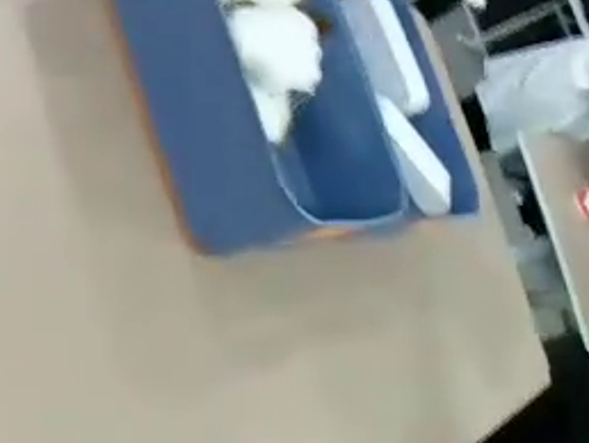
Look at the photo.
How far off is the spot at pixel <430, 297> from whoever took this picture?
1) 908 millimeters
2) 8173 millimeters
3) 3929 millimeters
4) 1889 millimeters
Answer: 1)
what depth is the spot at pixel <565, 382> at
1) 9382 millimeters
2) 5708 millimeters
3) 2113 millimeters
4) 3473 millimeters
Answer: 3)
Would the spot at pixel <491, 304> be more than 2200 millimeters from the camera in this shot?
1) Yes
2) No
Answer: 2)
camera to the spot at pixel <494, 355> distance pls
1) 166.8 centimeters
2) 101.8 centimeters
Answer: 2)
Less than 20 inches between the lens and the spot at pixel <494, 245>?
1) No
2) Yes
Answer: 1)
